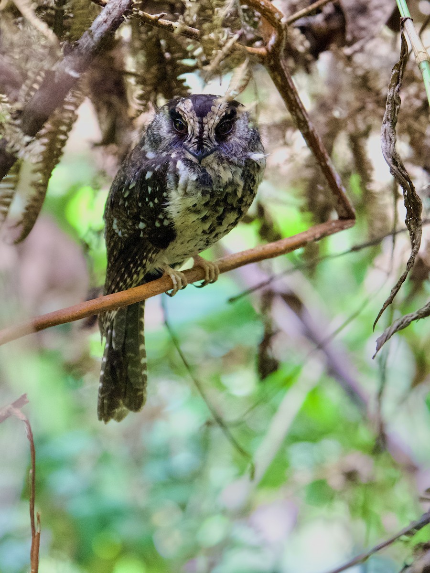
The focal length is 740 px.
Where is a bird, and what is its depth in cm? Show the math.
Location: (171, 222)
Endpoints: (97, 415), (219, 96)
Apparent span = √((219 − 97)² + (415 − 96)²) = 342 px
Real span ≈ 22.0 cm
Depth = focal length × real span ÷ apparent span = 740 × 22.0 ÷ 342 = 47.6 cm
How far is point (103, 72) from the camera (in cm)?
48.2
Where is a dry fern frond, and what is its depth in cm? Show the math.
Location: (48, 158)
Endpoints: (17, 242), (76, 90)
Apparent span = √((76 − 17)² + (242 − 90)²) = 163 px
Real span ≈ 9.7 cm
Depth = focal length × real span ÷ apparent span = 740 × 9.7 ÷ 163 = 44.0 cm
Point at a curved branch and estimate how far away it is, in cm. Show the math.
Location: (189, 31)
Endpoints: (135, 13), (265, 54)
Apparent span = √((265 − 135)² + (54 − 13)²) = 136 px
Real span ≈ 7.6 cm
Depth = focal length × real span ÷ apparent span = 740 × 7.6 ÷ 136 = 41.4 cm
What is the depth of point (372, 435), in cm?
69.9
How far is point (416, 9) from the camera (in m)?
0.525
